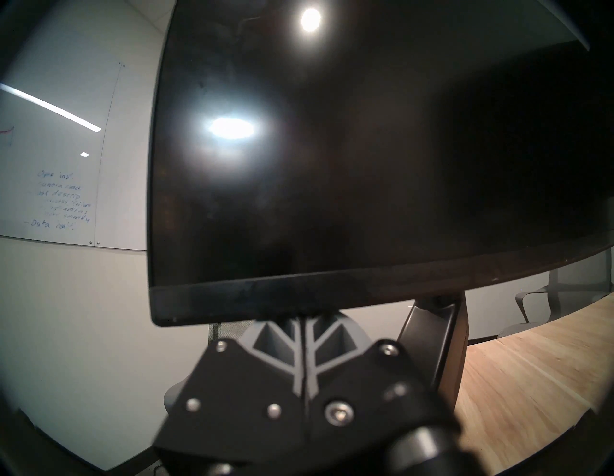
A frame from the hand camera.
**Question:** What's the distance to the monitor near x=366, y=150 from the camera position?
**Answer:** 0.104 m

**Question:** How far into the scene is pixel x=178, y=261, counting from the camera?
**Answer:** 0.095 m

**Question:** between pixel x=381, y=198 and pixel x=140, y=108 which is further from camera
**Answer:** pixel x=140, y=108

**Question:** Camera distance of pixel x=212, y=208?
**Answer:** 0.097 m

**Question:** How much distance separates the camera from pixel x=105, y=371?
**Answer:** 0.905 m

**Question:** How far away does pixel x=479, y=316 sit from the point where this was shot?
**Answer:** 1.891 m

